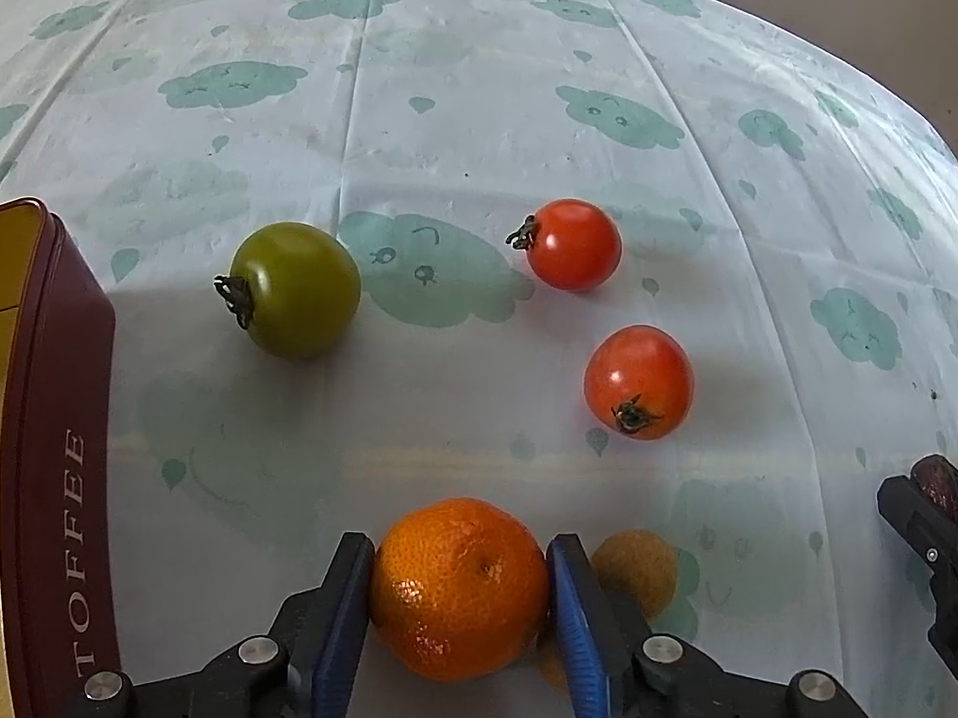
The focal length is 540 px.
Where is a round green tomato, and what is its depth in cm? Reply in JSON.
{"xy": [289, 285], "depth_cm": 12.6}
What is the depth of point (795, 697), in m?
0.061
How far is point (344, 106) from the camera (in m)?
0.198
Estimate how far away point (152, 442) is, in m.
0.134
